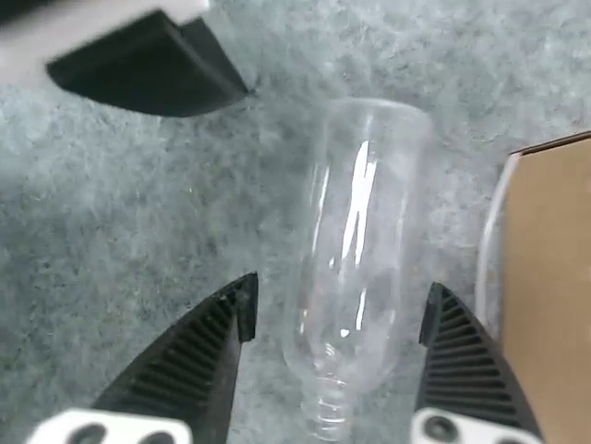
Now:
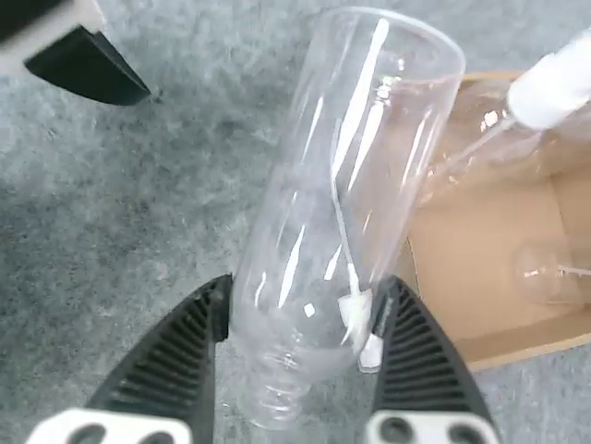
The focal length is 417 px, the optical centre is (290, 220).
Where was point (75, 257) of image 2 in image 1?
[109, 305]
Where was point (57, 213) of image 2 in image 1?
[94, 239]
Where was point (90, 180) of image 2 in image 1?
[143, 197]
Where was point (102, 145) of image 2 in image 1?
[167, 149]
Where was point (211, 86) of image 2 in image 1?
[329, 80]
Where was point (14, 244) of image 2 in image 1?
[31, 275]
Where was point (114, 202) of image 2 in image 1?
[172, 233]
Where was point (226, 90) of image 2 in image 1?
[349, 89]
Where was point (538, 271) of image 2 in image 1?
out of view
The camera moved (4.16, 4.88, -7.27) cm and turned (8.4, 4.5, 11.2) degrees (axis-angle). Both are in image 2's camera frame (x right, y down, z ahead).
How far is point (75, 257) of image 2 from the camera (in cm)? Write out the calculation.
Match in image 1: (109, 305)
Lens distortion: small
Corrected for the turn = (109, 305) rotated by (-8.4, -4.5, -11.2) degrees = (87, 416)
Disparity in y = 416 − 257 = 159 px
Pixels from centre = 416 − 220 = 196 px
Depth = (focal length × move down − pixels from centre × move ahead) ÷ disparity = (417 × 4.88 − 196 × (-7.27)) ÷ 159 = (2034.96 − (-1424.92)) ÷ 159 = 3459.88 ÷ 159 = 21.8 cm
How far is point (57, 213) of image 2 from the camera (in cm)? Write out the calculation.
Match in image 1: (94, 239)
Lens distortion: small
Corrected for the turn = (94, 239) rotated by (-8.4, -4.5, -11.2) degrees = (61, 347)
Disparity in y = 347 − 213 = 134 px
Pixels from centre = 347 − 220 = 127 px
Depth = (focal length × move down − pixels from centre × move ahead) ÷ disparity = (417 × 4.88 − 127 × (-7.27)) ÷ 134 = (2034.96 − (-923.29)) ÷ 134 = 2958.25 ÷ 134 = 22.1 cm
